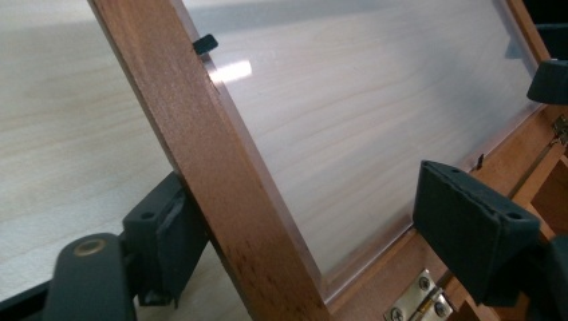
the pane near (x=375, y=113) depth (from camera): 20.1 cm.
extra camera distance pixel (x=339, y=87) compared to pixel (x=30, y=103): 7.8 cm.
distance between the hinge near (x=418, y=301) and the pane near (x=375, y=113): 13.7 cm.
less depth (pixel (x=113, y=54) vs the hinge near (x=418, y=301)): The hinge near (x=418, y=301).
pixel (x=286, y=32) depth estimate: 20.0 cm.
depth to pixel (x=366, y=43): 23.2 cm.
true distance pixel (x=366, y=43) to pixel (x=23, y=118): 22.0 cm.
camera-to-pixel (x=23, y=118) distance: 11.6 cm.
